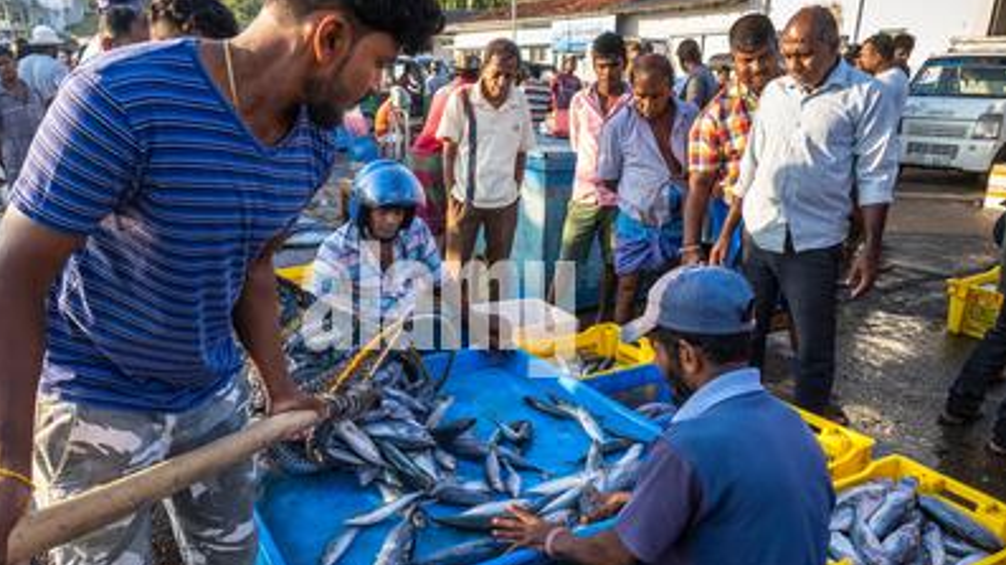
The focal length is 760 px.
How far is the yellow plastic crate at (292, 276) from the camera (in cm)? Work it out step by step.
Edges: (275, 271), (310, 271)
Physical size ~ 25.7 cm
Apparent size = 310 - 275 = 35 px
Distance from the camera = focal length * physical size / apparent size = 760 * 25.7 / 35 = 558.1 cm
